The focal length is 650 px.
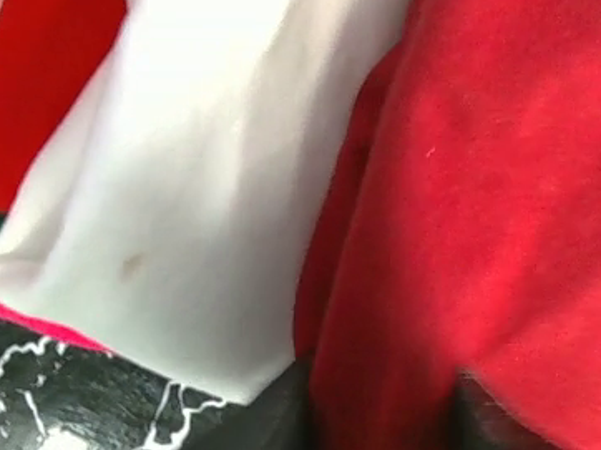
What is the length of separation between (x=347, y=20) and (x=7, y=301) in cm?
9.3

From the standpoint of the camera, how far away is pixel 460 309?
0.432 feet

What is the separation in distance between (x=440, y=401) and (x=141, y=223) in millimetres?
72

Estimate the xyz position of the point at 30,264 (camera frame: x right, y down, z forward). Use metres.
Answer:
(-0.053, 0.008, 0.137)

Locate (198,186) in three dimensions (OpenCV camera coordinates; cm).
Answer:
(-2.1, -0.8, 14.4)

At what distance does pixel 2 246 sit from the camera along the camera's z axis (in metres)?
0.137

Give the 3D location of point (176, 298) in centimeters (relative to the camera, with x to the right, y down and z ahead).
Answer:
(-2.7, 1.6, 14.6)

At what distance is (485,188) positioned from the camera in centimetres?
13.5

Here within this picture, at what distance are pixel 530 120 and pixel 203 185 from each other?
72 mm

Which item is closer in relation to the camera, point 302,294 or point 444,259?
point 444,259

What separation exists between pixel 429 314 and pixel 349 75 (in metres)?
0.060

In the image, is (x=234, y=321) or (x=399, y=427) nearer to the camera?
(x=399, y=427)

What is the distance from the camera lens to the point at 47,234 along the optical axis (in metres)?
0.137

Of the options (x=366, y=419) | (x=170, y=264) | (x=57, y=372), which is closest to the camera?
(x=366, y=419)

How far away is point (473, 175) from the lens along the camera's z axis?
0.440 ft

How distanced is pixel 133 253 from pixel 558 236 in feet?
0.308

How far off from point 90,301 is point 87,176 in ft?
0.084

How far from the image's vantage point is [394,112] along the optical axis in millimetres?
135

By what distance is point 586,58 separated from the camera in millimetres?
141

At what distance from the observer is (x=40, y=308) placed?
13.5 centimetres

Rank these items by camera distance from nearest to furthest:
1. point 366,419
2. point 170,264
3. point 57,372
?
point 366,419 → point 170,264 → point 57,372

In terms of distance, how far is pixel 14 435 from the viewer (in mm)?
246
